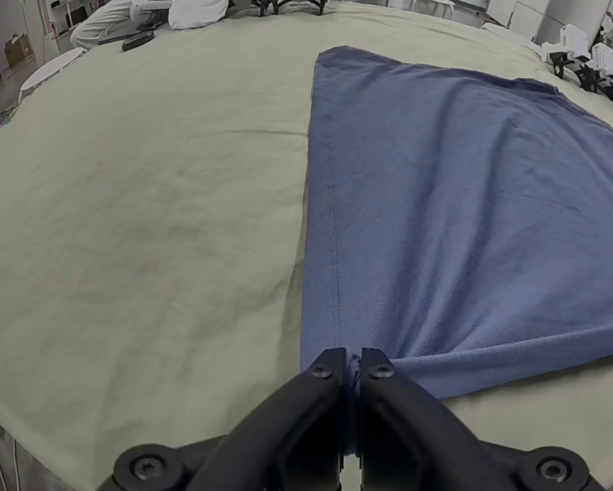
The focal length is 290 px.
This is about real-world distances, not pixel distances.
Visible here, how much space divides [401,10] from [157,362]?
1060mm

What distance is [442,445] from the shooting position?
0.052 meters

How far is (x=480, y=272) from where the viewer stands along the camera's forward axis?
0.178 metres

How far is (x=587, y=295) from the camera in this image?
0.511ft

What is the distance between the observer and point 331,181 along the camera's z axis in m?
0.228

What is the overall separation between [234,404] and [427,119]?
32.2cm

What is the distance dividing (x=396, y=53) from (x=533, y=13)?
394.3 centimetres

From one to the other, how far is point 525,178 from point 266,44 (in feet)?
1.567

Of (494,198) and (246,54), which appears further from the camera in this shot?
(246,54)

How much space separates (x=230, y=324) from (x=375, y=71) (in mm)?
374

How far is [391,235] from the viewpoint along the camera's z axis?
0.194 m

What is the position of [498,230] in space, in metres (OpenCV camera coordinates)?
(0.157, -0.010, 0.198)

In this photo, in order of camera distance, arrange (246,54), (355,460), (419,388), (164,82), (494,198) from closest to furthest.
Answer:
1. (419,388)
2. (355,460)
3. (494,198)
4. (164,82)
5. (246,54)

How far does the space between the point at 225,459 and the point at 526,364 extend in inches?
6.49

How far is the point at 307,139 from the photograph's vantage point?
0.264 m

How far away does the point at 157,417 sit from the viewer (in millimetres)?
132

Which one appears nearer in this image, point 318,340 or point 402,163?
point 318,340

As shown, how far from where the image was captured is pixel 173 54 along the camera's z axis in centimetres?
43.8

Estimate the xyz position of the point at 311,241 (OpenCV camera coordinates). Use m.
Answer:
(0.003, -0.003, 0.194)

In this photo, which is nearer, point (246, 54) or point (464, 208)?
point (464, 208)

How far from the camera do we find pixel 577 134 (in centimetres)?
29.7

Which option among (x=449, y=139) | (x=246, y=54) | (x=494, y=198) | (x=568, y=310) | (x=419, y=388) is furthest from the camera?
(x=246, y=54)

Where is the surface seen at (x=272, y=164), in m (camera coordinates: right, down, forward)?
(-0.031, -0.070, 0.243)
